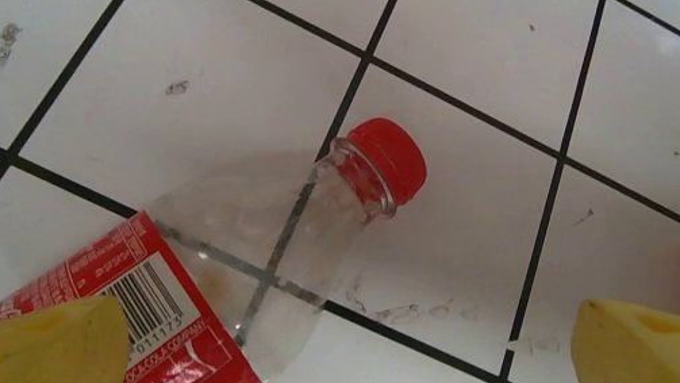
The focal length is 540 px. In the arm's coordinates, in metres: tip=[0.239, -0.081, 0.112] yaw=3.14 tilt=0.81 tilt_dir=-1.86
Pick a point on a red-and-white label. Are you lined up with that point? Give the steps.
Red-and-white label: pixel (189, 372)
Spot straight below the gripper: (263, 312)
Error right in the image ≈ -0.026 m
Error up in the image ≈ -0.012 m
Image right, in the arm's axes = (cos(yaw), sin(yaw)) = (cos(3.14), sin(3.14)) = (-1.000, 0.002)
Image up, in the arm's axes = (-sin(yaw), cos(yaw)) = (-0.002, -1.000)
Move = error right · image right + error up · image up = -0.026 · (-1.000, 0.002) + (-0.012) · (-0.002, -1.000) = (0.026, 0.012) m
Goal = tip + move = (0.239, -0.081) + (0.026, 0.012) = (0.265, -0.069) m
Distance to move = √(0.026² + 0.012²) = 0.029 m
Lined up (within 0.02 m)? 0.029 ≥ 0.02, so no
